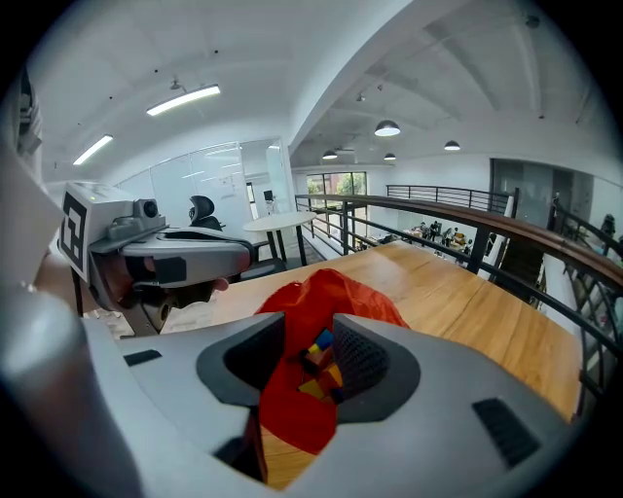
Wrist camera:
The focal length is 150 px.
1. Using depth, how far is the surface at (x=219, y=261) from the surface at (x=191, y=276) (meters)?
Best guess: 0.026 meters.
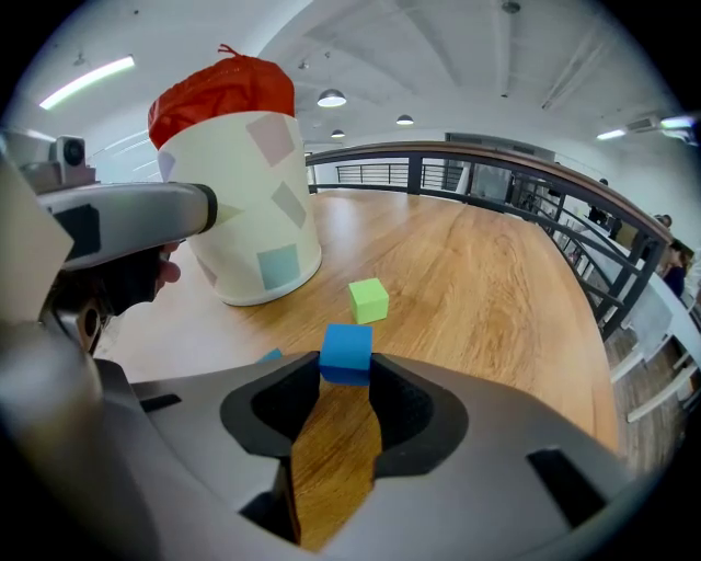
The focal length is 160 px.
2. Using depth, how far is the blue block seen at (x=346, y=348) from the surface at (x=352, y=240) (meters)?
Best guess: 0.248 meters.
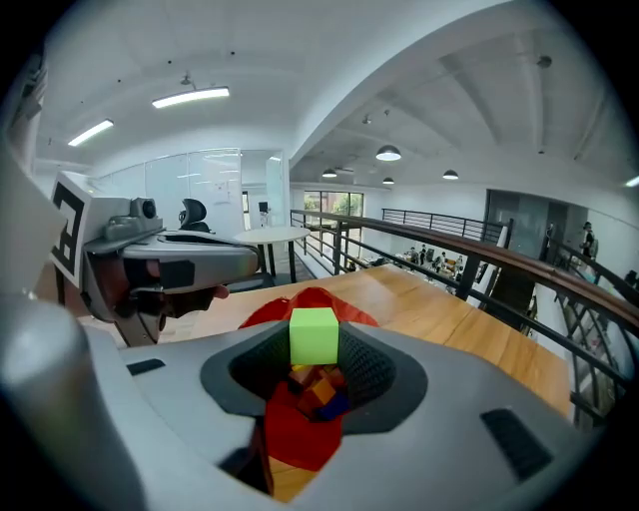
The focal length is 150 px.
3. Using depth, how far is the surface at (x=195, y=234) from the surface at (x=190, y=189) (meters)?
Best guess: 3.750 meters.
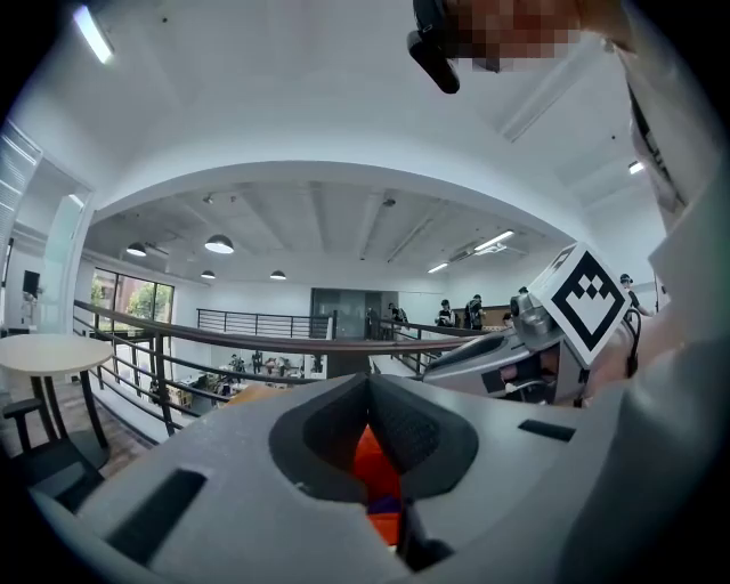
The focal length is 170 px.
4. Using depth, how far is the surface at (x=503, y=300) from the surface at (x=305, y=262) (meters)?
Best guess: 6.703 meters.
